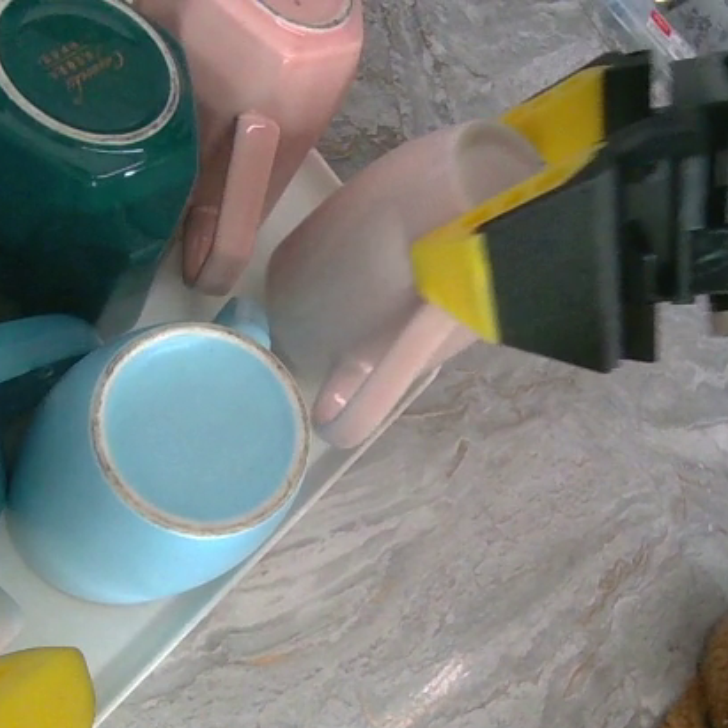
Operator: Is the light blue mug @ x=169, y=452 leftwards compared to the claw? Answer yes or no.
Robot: Yes
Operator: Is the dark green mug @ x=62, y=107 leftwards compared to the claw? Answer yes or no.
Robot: Yes
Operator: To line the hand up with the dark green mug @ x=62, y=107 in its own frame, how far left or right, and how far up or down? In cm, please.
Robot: Left 8.7 cm, up 7.0 cm
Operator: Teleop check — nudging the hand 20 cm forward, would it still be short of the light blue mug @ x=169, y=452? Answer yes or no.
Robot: No
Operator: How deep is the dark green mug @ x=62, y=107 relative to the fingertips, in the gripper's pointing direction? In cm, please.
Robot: 11.7 cm
